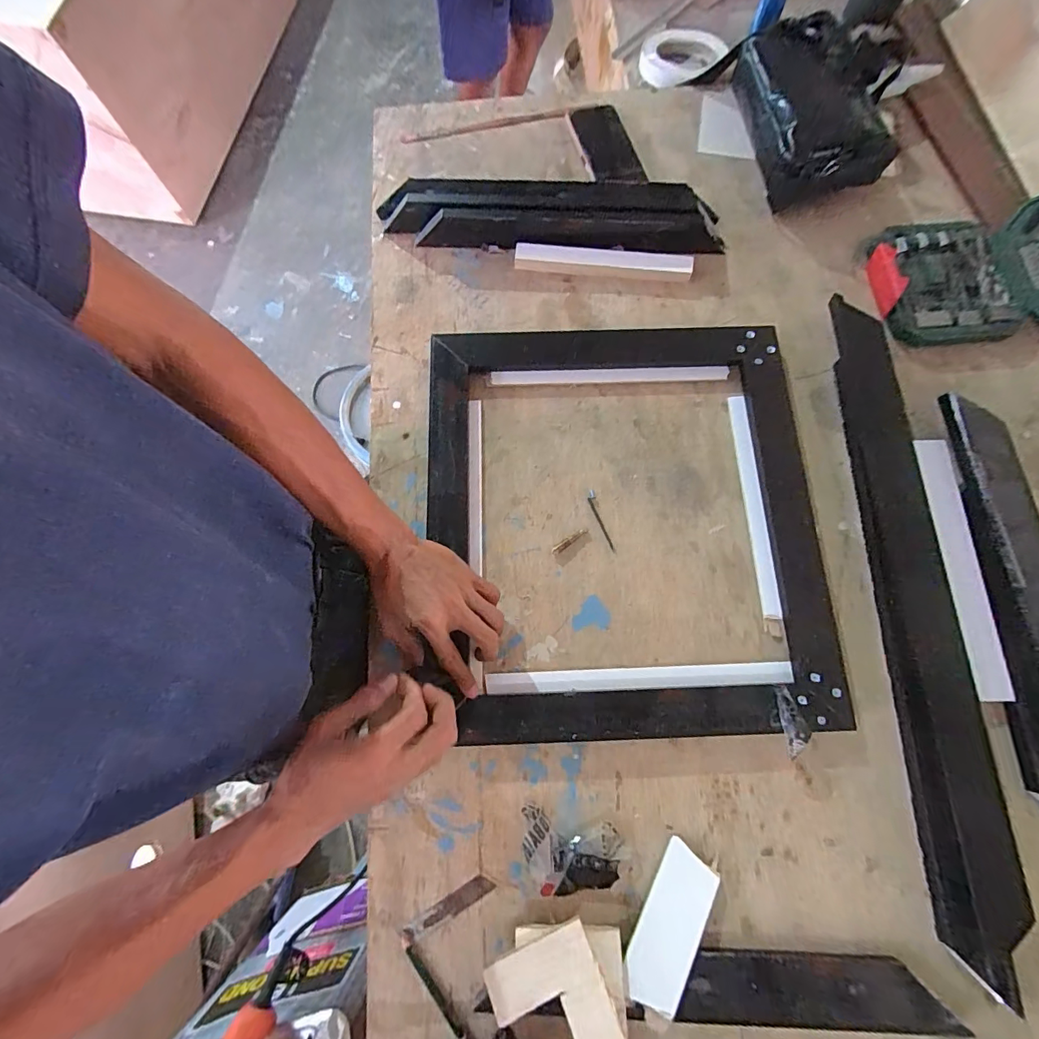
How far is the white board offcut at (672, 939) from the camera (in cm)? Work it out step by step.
Edges: (696, 855), (642, 1007)
Real span ~ 14.3 cm
Span in pixels = sqrt((696 - 642)**2 + (1007 - 855)**2) = 161 px
Focal length ~ 450 px
Distance from the camera = focal length * real span / span in pixels = 450 * 14.3 / 161 = 40.0 cm
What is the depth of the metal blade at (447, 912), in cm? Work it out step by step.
Edges: (402, 942), (492, 880)
Real span ~ 10.2 cm
Span in pixels = sqrt((492 - 402)**2 + (942 - 880)**2) = 109 px
Distance from the camera = focal length * real span / span in pixels = 450 * 10.2 / 109 = 42.1 cm
